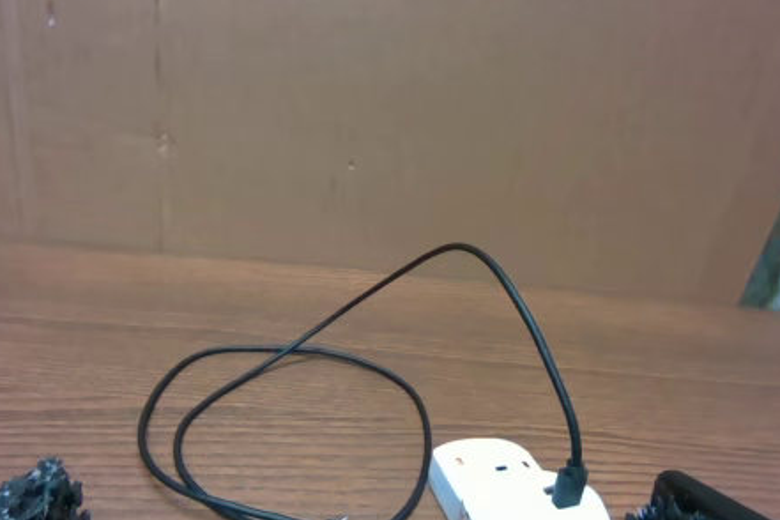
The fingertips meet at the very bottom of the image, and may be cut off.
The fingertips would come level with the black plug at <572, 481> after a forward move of 13.4 cm.
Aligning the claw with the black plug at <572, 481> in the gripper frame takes 9.2 cm right and 12.2 cm down.
